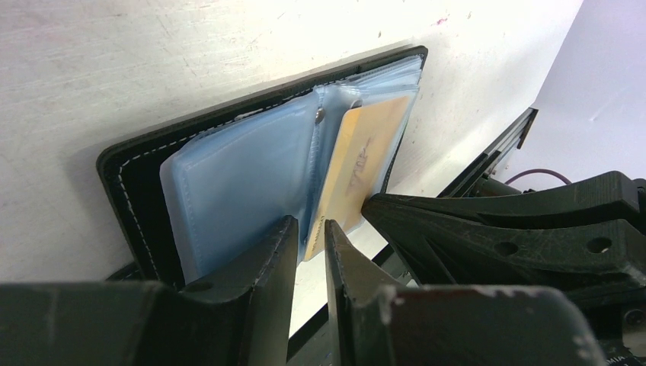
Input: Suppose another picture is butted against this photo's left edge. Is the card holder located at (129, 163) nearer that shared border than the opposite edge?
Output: yes
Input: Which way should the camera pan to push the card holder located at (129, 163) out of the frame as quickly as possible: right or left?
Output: right
